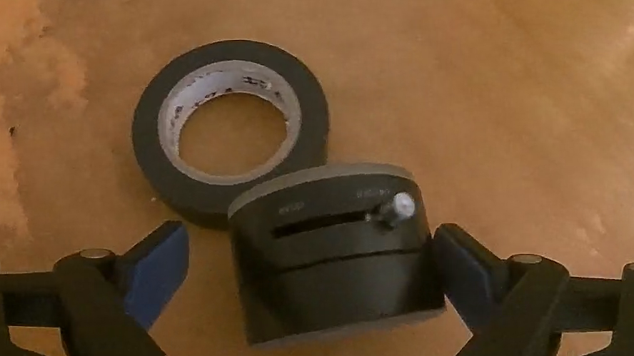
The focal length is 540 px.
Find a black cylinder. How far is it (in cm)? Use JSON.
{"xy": [334, 265], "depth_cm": 10.9}
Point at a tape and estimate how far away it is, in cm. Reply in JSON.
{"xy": [230, 129], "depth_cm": 21.0}
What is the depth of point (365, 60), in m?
0.228
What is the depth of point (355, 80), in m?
0.222
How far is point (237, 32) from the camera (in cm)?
23.7
